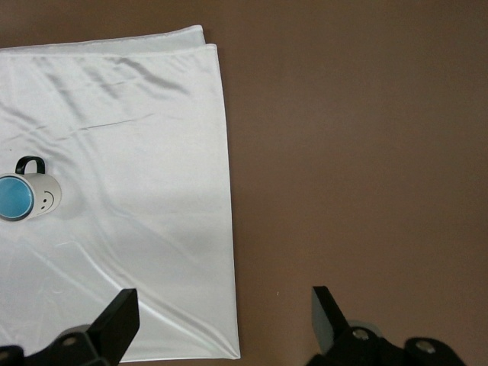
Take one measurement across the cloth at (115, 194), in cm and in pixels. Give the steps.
Physical span ≈ 37.5 cm
Edges: (35, 197), (230, 192)
Apparent span = √((230 − 35)² + (197 − 192)²) = 195 px
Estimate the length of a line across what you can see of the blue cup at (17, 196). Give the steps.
Physical span ≈ 8.2 cm
Edges: (17, 177), (17, 220)
Apparent span = 220 − 177 = 43 px
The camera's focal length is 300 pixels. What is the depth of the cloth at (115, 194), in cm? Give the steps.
Depth = focal length × physical span ÷ apparent span = 300 × 37.5 ÷ 195 = 57.7 cm
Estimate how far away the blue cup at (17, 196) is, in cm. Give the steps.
Depth = focal length × physical span ÷ apparent span = 300 × 8.2 ÷ 43 = 57.2 cm
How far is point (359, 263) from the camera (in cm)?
63.9
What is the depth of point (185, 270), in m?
0.645
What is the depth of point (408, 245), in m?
0.633
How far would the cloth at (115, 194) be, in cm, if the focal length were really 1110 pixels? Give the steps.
Depth = focal length × physical span ÷ apparent span = 1110 × 37.5 ÷ 195 = 213.5 cm
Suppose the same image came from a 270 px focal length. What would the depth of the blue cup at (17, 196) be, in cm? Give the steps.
Depth = focal length × physical span ÷ apparent span = 270 × 8.2 ÷ 43 = 51.5 cm
